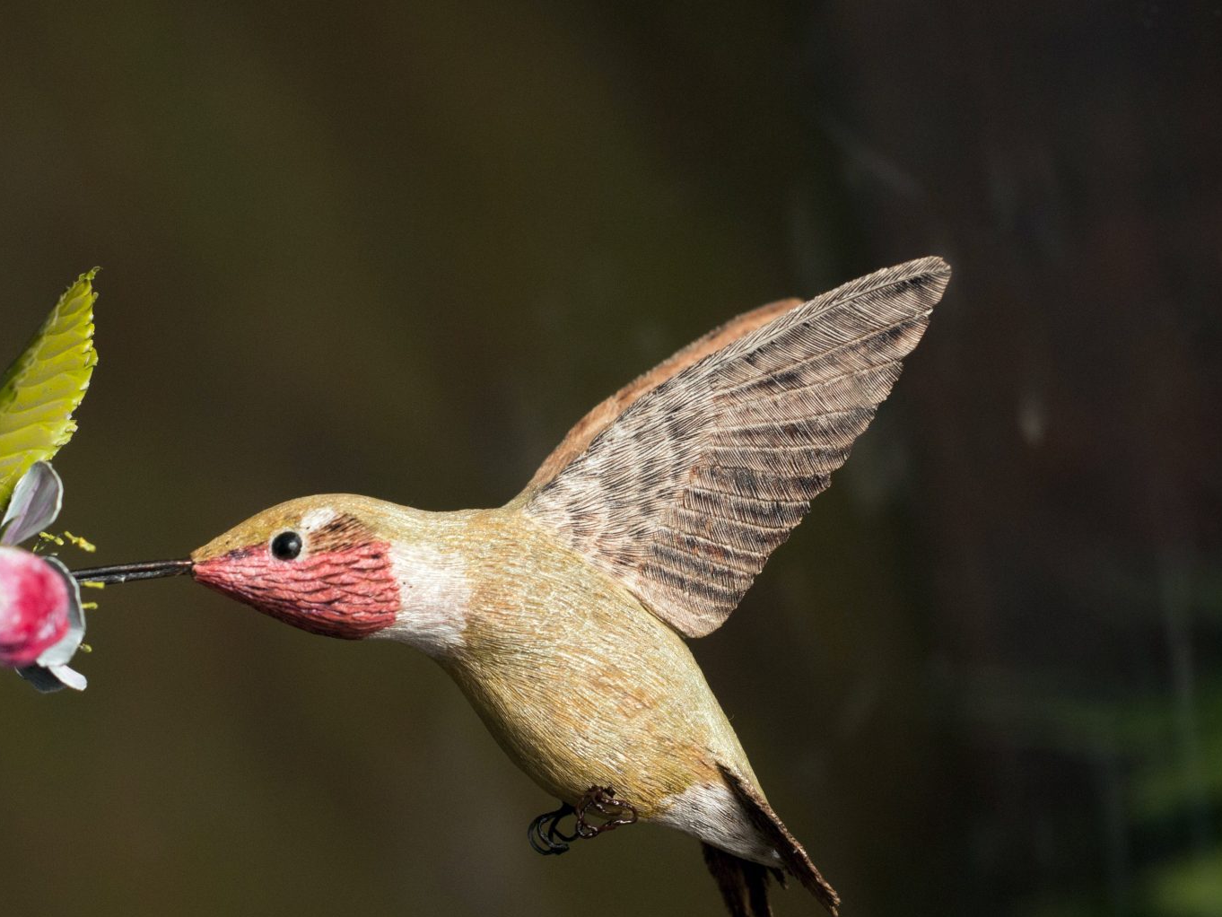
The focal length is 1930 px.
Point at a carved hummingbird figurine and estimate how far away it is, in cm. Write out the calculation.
Location: (612, 572)
Endpoints: (458, 683), (948, 280)
Size in pixels = √((948 - 458)² + (683 - 280)²) = 634 px
Actual size ≈ 7.9 cm
Distance = focal length · actual size / size in pixels = 1930 · 7.9 / 634 = 24.0 cm
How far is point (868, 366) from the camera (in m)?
0.243
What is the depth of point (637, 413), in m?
0.243
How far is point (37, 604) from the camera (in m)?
0.188
